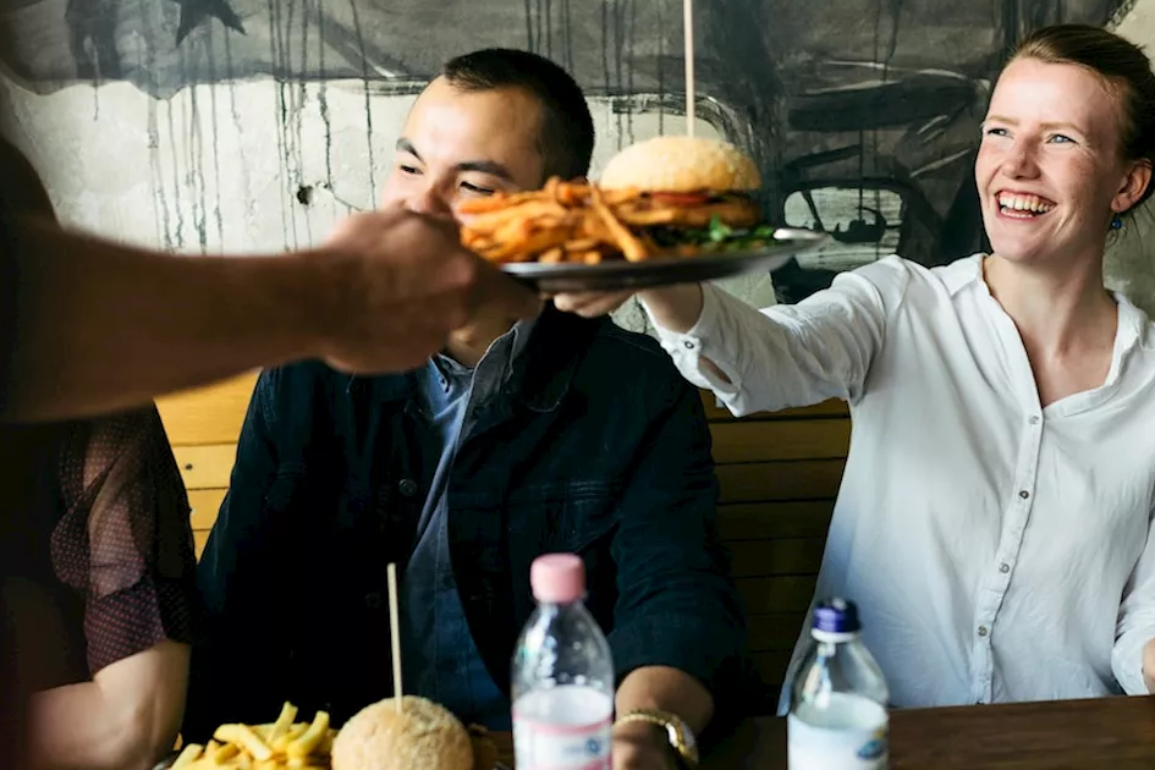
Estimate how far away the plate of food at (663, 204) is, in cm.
111.3
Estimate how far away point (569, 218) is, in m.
1.082
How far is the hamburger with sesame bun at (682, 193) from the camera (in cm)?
119.6
